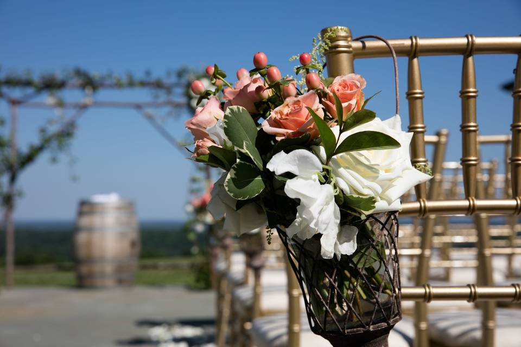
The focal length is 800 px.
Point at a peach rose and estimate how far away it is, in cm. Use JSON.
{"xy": [294, 117], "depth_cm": 84.2}
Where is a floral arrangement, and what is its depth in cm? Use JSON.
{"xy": [298, 152], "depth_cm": 81.9}
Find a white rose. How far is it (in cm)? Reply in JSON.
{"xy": [377, 166], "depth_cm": 84.4}
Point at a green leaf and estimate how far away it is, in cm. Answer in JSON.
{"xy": [367, 142], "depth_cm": 82.8}
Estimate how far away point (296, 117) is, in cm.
84.1
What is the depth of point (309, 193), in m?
0.808
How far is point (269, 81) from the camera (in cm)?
87.8
